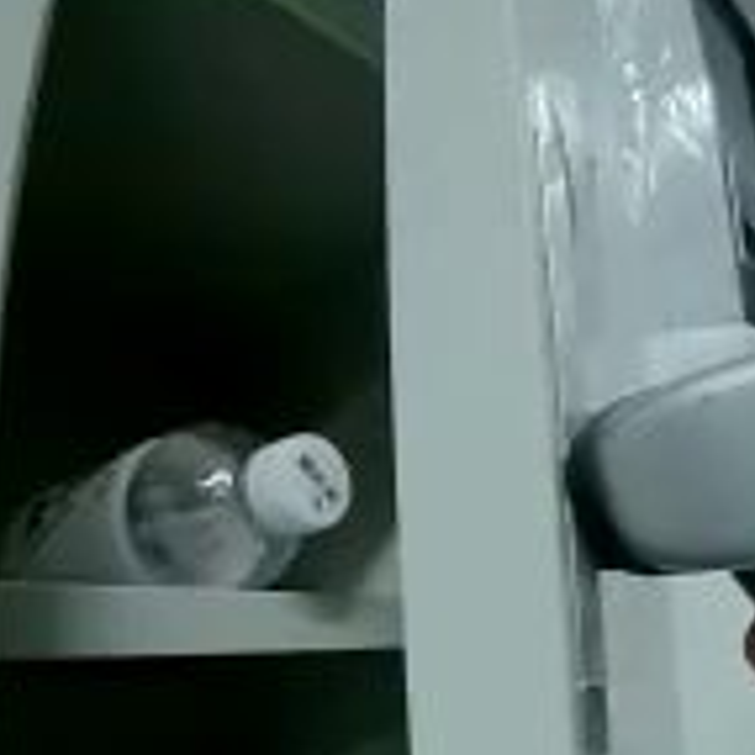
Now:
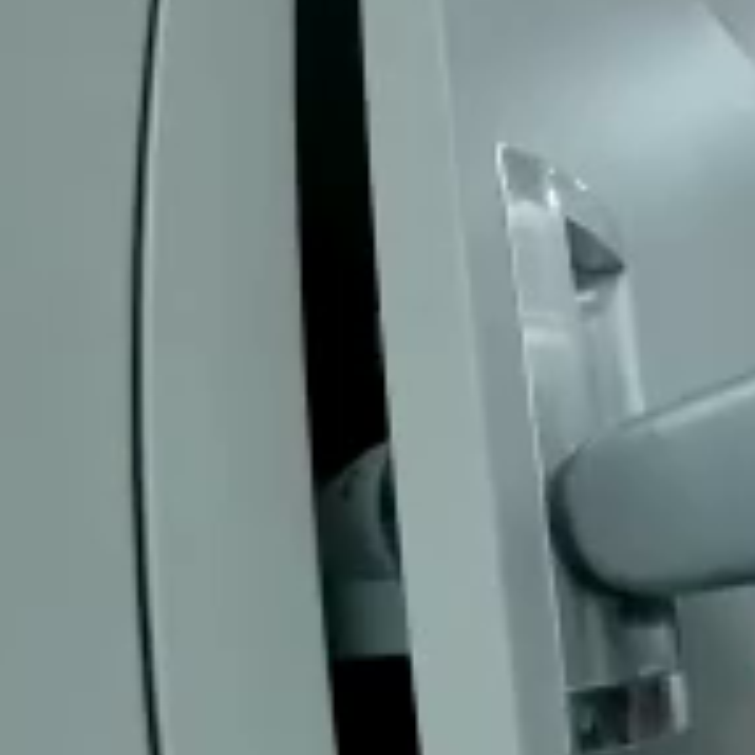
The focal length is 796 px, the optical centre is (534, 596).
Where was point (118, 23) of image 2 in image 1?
out of view
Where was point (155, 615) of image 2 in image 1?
out of view
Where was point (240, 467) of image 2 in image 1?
out of view
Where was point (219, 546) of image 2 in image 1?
out of view
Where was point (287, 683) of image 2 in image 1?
out of view
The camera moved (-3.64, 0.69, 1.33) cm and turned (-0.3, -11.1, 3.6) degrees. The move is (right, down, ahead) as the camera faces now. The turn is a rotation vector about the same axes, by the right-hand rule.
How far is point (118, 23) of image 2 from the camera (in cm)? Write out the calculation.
In image 1: out of view, so can't triangulate
Estimated depth ~ 12.1 cm
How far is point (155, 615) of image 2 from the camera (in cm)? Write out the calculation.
In image 1: out of view, so can't triangulate
Estimated depth ~ 11.8 cm
